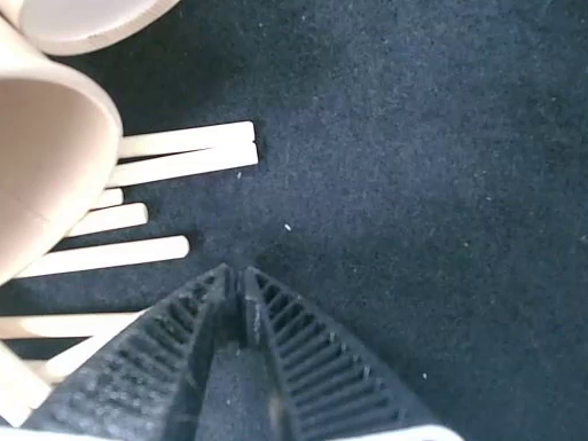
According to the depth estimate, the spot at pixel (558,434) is 5.7 inches from the camera.
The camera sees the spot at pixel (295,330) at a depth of 4.3 inches.
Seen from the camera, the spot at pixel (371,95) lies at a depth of 5.4 inches.
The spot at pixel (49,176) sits 5.1 inches from the camera.
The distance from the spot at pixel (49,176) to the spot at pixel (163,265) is 1.5 inches.
